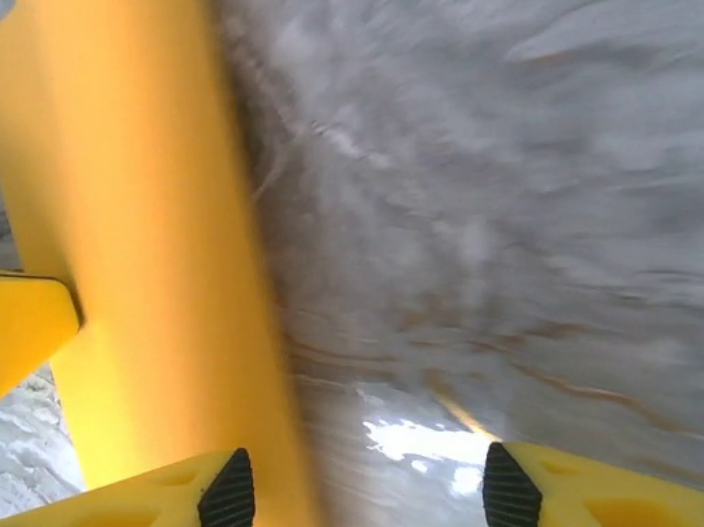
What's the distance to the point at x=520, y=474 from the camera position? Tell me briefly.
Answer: Roughly 75 millimetres.
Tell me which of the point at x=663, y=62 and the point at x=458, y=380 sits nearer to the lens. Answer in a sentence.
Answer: The point at x=663, y=62 is closer to the camera.
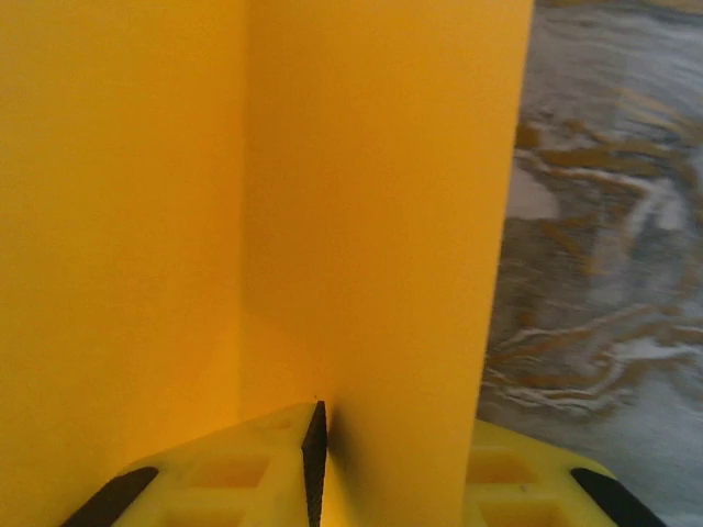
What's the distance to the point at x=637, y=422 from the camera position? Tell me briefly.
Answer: Roughly 71 millimetres.
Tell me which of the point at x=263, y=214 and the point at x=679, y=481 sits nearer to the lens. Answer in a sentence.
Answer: The point at x=679, y=481 is closer to the camera.
